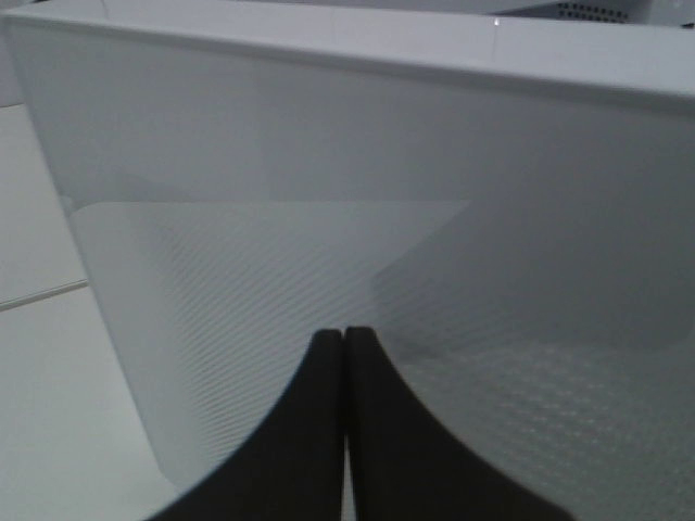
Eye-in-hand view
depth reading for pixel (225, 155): 13.5 cm
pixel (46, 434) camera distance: 34.7 cm
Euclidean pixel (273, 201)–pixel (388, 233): 3.3 cm
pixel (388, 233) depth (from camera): 11.7 cm
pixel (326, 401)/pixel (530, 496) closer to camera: pixel (530, 496)
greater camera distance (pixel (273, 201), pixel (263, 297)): pixel (263, 297)
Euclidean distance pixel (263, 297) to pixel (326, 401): 7.2 cm
